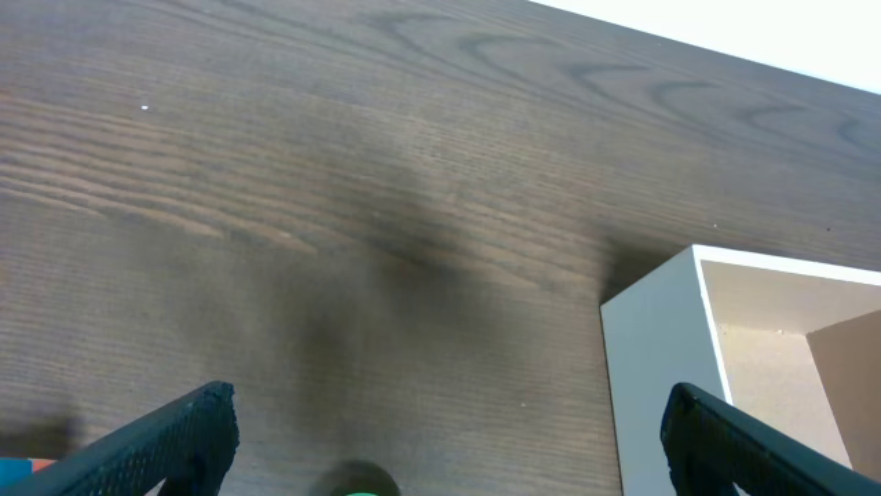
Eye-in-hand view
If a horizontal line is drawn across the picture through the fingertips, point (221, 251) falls above it.
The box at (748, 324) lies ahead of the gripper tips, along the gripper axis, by 21 cm.
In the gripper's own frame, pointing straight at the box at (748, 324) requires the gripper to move down.
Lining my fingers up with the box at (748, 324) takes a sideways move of 24 cm right.
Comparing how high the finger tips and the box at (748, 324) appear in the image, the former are lower.
